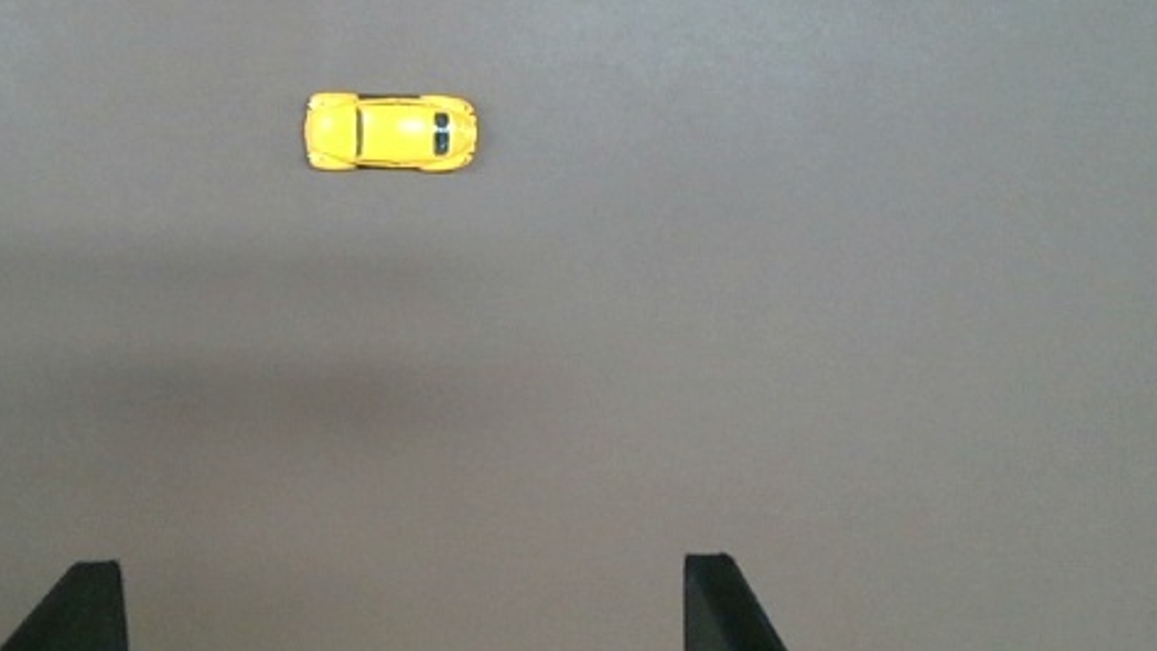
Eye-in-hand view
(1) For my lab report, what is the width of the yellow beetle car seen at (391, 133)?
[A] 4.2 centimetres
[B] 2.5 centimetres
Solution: A
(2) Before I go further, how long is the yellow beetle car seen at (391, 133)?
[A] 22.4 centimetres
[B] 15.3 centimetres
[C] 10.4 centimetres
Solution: C
